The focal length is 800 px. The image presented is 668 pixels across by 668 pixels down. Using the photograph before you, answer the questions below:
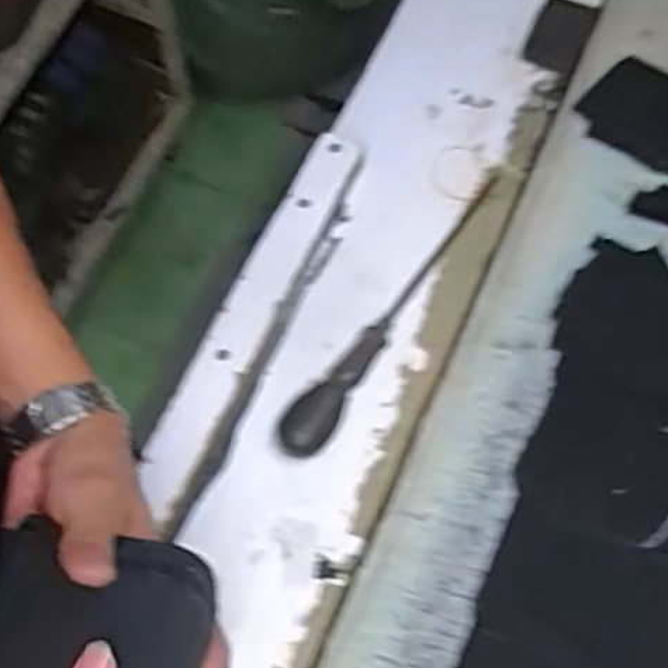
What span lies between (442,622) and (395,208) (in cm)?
31.6

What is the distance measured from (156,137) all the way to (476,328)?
1498 mm

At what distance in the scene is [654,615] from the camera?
46.3 cm

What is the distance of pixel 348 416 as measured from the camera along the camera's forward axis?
0.561 m

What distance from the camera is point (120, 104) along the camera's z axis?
73.22 inches

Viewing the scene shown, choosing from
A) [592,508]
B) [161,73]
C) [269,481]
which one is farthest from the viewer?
[161,73]

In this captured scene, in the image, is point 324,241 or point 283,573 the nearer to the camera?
point 283,573

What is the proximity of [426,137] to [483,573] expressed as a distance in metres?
0.357

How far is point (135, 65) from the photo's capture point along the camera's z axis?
180.8 centimetres

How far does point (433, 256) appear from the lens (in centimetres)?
61.8

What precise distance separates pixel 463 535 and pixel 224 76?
1.658 meters

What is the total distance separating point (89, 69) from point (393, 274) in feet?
4.727

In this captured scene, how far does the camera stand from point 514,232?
605 millimetres

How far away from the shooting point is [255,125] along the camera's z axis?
1.919 metres

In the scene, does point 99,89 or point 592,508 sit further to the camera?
point 99,89

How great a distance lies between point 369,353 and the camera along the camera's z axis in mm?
563

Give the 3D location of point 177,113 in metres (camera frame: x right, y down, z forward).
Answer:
(-0.352, -0.497, 1.875)

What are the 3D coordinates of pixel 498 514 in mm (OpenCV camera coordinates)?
(105, 115, 501)

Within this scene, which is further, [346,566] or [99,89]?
[99,89]

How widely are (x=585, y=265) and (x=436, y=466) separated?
188mm

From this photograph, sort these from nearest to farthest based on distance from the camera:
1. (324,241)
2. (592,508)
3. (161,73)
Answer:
(592,508), (324,241), (161,73)

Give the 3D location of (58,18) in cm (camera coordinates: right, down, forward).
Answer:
(-42.6, -48.6, 130.1)

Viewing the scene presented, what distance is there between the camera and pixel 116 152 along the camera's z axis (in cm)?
189.7
